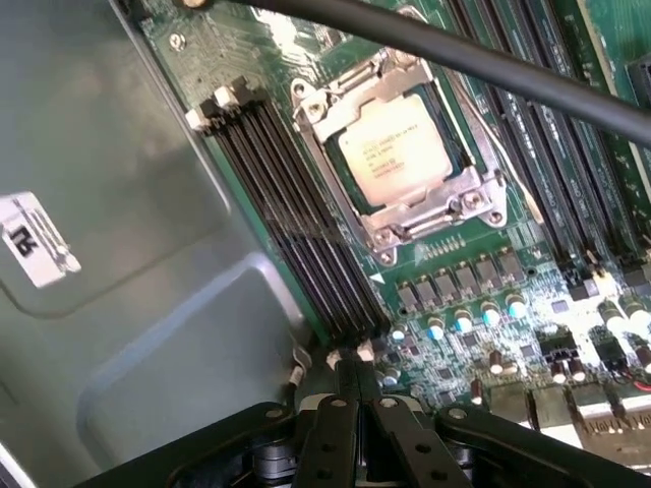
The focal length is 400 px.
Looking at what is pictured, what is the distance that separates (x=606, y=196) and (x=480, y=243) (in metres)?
0.054

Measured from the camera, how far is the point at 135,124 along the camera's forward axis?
0.608ft

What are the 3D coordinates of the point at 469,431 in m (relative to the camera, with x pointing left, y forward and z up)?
(-0.034, 0.093, -0.043)

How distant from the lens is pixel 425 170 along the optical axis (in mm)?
179

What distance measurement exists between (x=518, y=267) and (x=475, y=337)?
0.047 metres

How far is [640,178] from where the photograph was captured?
0.480 ft

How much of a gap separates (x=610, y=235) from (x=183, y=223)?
189 mm

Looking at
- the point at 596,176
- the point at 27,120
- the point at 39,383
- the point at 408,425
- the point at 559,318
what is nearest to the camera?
the point at 408,425

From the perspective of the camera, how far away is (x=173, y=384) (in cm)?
15.2

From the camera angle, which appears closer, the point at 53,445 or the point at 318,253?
the point at 53,445

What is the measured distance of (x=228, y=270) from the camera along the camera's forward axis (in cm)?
20.5

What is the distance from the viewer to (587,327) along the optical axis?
0.190 meters

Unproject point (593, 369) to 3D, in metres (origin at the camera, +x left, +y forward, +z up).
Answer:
(-0.130, 0.191, -0.059)

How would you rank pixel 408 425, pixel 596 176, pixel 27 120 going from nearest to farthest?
pixel 408 425 → pixel 27 120 → pixel 596 176

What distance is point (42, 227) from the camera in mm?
133

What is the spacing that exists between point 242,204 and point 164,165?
4.9 centimetres

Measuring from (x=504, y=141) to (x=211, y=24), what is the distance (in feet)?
0.489

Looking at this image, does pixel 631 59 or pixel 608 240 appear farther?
pixel 608 240

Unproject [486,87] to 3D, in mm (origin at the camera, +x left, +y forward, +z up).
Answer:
(-66, 162, 66)

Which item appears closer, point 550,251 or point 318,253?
point 550,251

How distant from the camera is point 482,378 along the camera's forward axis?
8.59 inches

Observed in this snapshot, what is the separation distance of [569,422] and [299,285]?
0.149 meters

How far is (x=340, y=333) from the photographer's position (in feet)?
0.765
